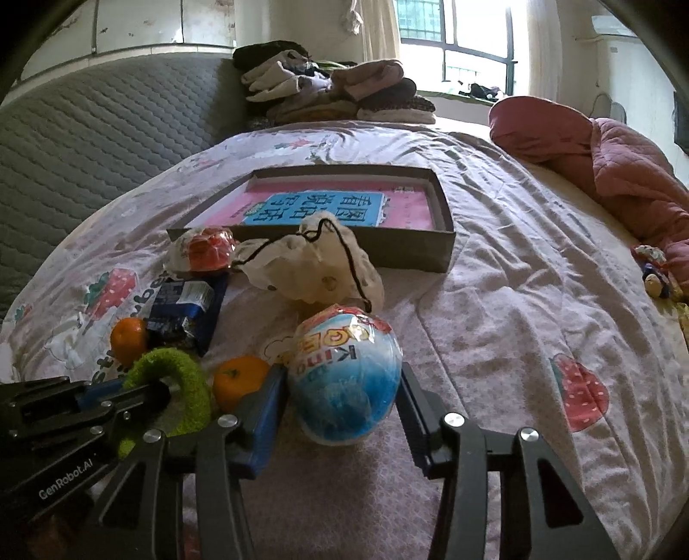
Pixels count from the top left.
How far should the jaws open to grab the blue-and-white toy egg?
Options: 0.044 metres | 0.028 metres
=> 0.044 metres
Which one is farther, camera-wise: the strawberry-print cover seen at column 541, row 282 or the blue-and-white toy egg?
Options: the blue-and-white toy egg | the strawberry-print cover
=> the strawberry-print cover
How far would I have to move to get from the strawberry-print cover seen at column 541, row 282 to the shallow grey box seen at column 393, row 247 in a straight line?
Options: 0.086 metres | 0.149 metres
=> 0.149 metres
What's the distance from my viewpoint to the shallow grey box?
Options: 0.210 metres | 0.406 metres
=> 0.210 metres
